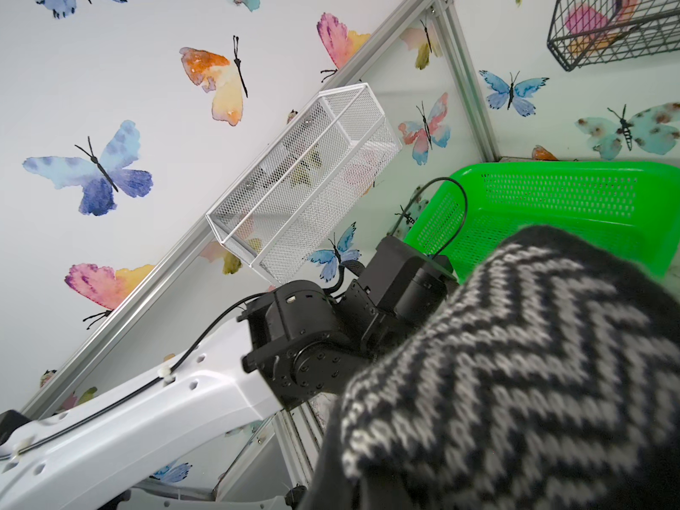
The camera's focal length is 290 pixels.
### Camera-to-spot at pixel (554,157) range in mm? A rough figure will do.
about 625 millimeters

### Work out which of the spot at pixel (104,23) and the spot at pixel (496,146) is closer to the camera.
the spot at pixel (104,23)

### Which has the lower depth value, the spot at pixel (292,482) or the spot at pixel (344,188)?
the spot at pixel (344,188)

### Let me know the depth of the spot at pixel (278,273). Give it in mm. A rough figure will do.
about 379 millimeters

### What distance is the spot at pixel (475,125) from the camera at in mm? A rough figure will do.
about 690 millimeters

